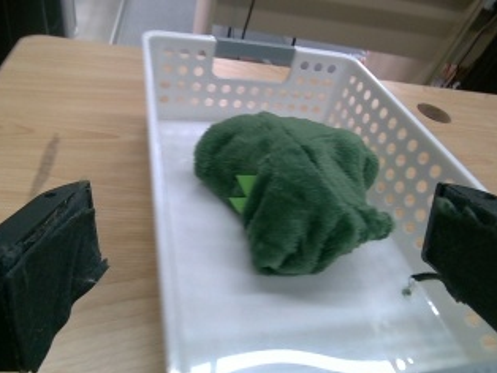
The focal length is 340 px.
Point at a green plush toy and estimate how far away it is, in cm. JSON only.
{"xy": [288, 168], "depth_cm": 22.0}
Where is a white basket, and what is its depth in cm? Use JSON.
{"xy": [418, 335], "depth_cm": 22.5}
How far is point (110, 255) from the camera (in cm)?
22.1
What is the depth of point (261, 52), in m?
0.321
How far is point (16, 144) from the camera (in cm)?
27.5
